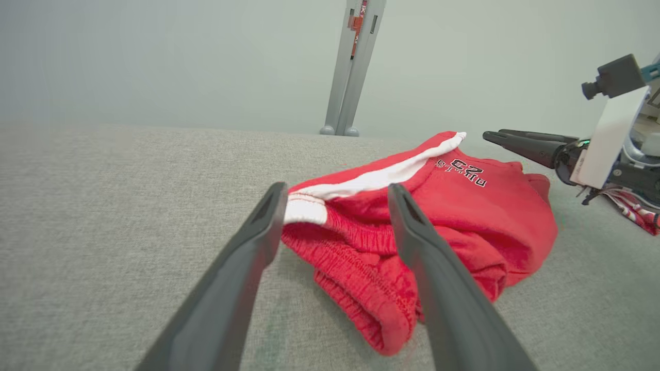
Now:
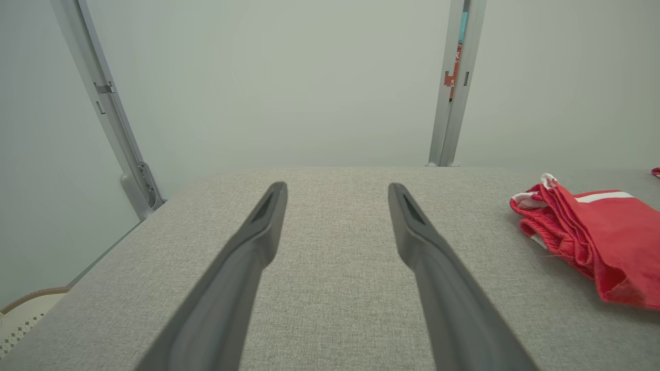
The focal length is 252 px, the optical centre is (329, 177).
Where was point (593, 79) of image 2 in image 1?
[492, 50]
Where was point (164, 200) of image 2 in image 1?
out of view
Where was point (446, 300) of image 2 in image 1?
on the gripper
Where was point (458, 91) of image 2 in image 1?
[363, 40]
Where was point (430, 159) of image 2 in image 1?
[326, 122]
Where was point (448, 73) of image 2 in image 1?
[354, 12]
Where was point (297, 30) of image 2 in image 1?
out of view
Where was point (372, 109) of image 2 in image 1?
[255, 46]
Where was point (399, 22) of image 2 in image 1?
out of view
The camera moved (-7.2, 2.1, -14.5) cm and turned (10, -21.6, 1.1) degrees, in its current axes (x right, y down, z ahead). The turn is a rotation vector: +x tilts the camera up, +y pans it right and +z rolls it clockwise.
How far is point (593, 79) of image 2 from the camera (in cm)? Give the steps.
In image 1: (492, 50)
Lens distortion: too large to triangulate
Estimated depth ≈ 62.0 cm
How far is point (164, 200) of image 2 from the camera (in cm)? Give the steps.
In image 1: out of view, so can't triangulate
Estimated depth ≈ 94.2 cm
